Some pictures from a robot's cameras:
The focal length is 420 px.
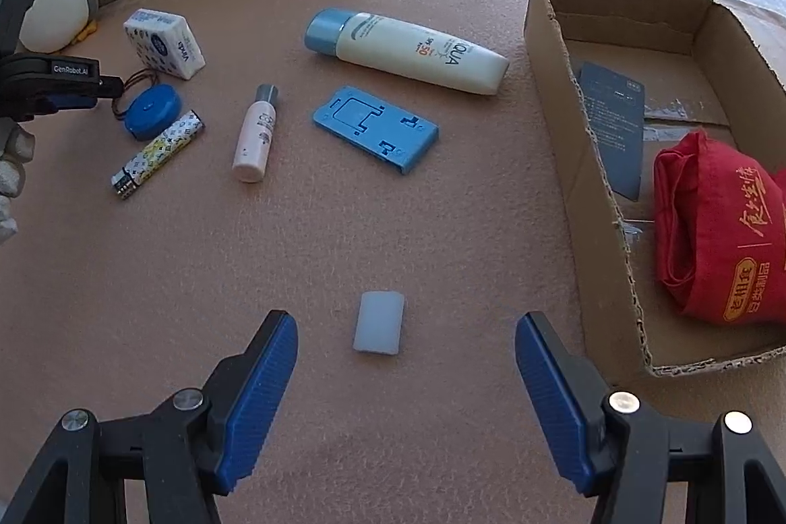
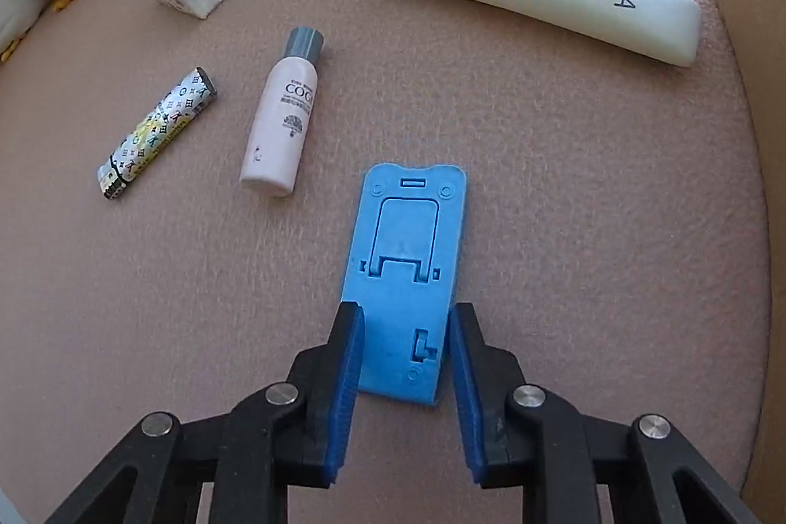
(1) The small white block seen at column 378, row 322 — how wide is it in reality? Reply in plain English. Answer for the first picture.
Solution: Probably around 22 millimeters.
